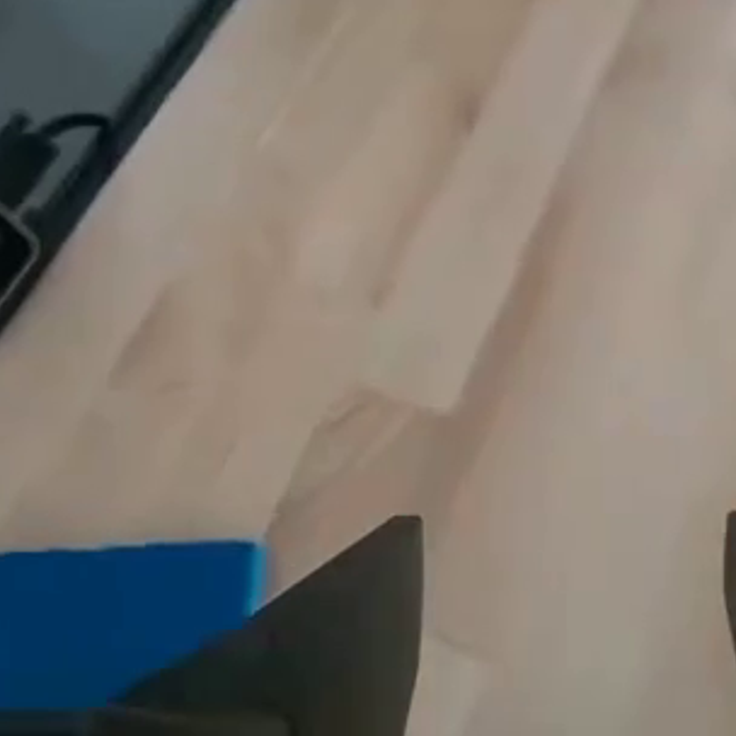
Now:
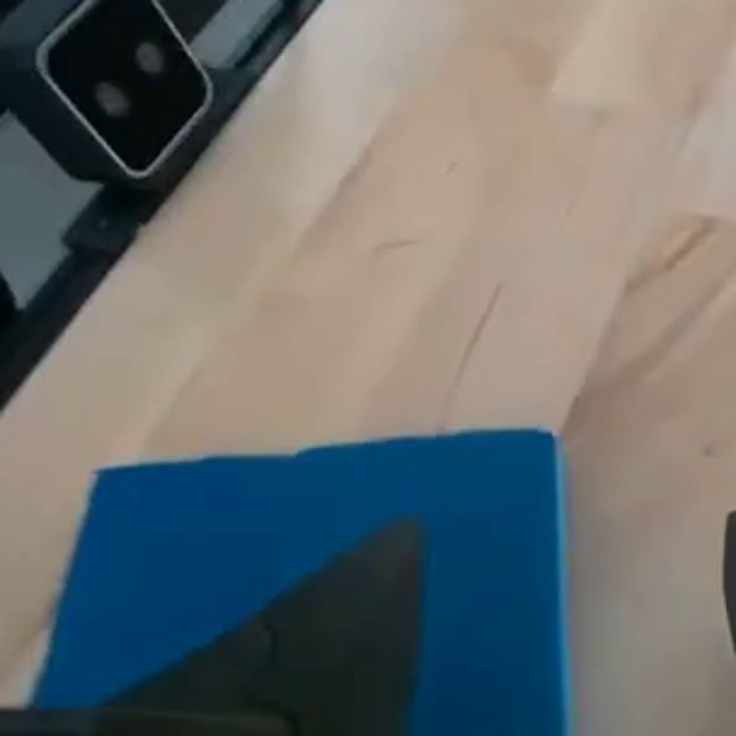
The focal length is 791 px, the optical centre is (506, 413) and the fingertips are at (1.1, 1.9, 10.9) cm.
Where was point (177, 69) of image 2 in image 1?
[8, 241]
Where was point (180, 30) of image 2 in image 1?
[9, 207]
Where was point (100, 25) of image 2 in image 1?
out of view
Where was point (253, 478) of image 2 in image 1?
[76, 567]
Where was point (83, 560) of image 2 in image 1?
out of view
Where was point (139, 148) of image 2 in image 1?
out of view
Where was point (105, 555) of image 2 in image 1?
out of view
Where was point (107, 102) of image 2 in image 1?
out of view
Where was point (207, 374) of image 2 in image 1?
[41, 477]
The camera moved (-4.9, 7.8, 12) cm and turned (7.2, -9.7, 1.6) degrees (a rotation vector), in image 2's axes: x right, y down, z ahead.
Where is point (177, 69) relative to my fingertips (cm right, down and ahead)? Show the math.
Same point in image 1: (8, 241)
Lens distortion: small
Corrected for the turn = (8, 241) rotated by (-7.2, 9.7, -1.6) degrees = (182, 364)
Disparity in y = 364 - 69 = 295 px
Pixels from centre = 364 - 413 = -49 px
Depth = (focal length * move down - pixels from centre * move ahead) / disparity = (791 * 7.8 - (-49) * 12) / 295 = (6169.8 - (-588)) / 295 = 6757.8 / 295 = 22.9 cm
Right of the camera ~ -9.6 cm
Down from the camera ~ -10.1 cm
Offset = (right, down, depth) - fingertips = (-9.6, -10.1, 22.9) - (1.1, 1.9, 10.9) = (-10.7, -12.0, 12.0) cm
Between the fingers? no
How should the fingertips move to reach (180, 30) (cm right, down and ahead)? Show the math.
Same point in image 1: (9, 207)
Lens distortion: small
Corrected for the turn = (9, 207) rotated by (-7.2, 9.7, -1.6) degrees = (184, 334)
Disparity in y = 334 - 30 = 304 px
Pixels from centre = 334 - 413 = -79 px
Depth = (focal length * move down - pixels from centre * move ahead) / disparity = (791 * 7.8 - (-79) * 12) / 304 = (6169.8 - (-948)) / 304 = 7117.8 / 304 = 23.4 cm
Right of the camera ~ -9.8 cm
Down from the camera ~ -11.5 cm
Offset = (right, down, depth) - fingertips = (-9.8, -11.5, 23.4) - (1.1, 1.9, 10.9) = (-10.9, -13.4, 12.5) cm
Between the fingers? no
